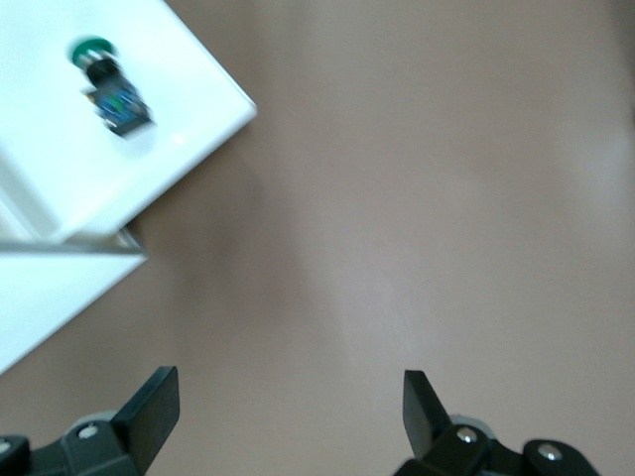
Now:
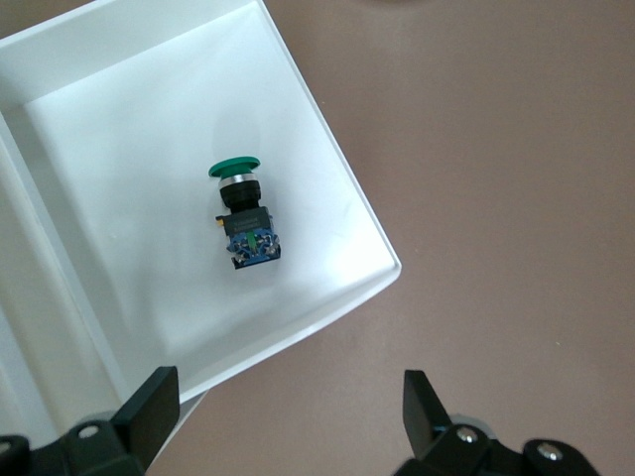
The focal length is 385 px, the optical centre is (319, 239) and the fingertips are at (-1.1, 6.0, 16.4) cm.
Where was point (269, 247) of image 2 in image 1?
[132, 105]
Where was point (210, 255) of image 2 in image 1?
[87, 124]
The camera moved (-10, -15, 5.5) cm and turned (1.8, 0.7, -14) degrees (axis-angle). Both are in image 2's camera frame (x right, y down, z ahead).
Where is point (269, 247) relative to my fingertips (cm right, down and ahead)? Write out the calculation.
Match in image 1: (132, 105)
Lens distortion: small
Corrected for the turn = (132, 105) rotated by (-1.8, -0.7, 14) degrees = (165, 76)
Disparity in y = 76 - 247 = -171 px
Pixels from centre = 76 - 239 = -163 px
Depth = (focal length * move down - pixels from centre * move ahead) / disparity = (385 * (-15) - (-163) * 5.5) / (-171) = (-5775 - (-896.5)) / (-171) = -4878.5 / (-171) = 28.5 cm
Right of the camera = (x - centre x) * depth / focal length = (269 - 319) * 28.5 / 385 = -3.7 cm
Down from the camera = (y - centre y) * depth / focal length = (247 - 239) * 28.5 / 385 = 0.6 cm
From the fingertips = (right, down, depth) - fingertips = (-3.7, 0.6, 28.5) - (-1.1, 6.0, 16.4) = (-2.6, -5.4, 12.1) cm
Between the fingers? no
